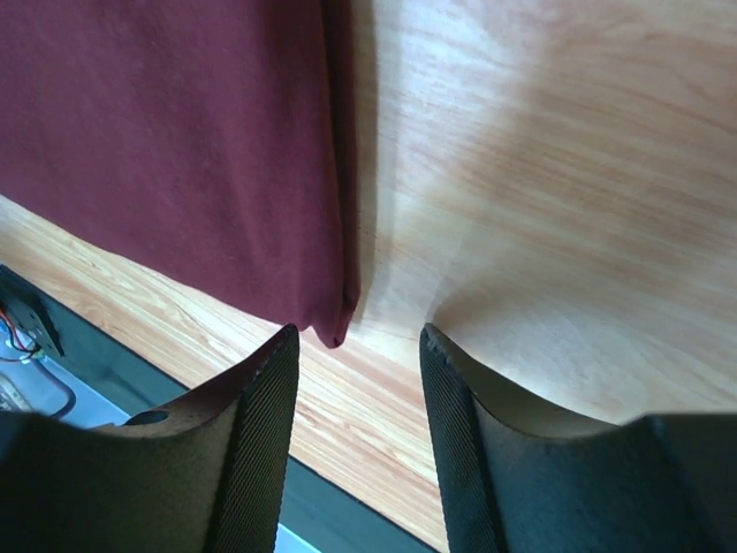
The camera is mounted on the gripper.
further back: point column 104, row 144 or point column 457, row 248 - point column 104, row 144
closest to lens, point column 565, row 399 or point column 42, row 334 - point column 565, row 399
point column 281, row 148-point column 534, row 114 closer to camera - point column 534, row 114
estimated depth of point column 167, row 82 - 127 millimeters
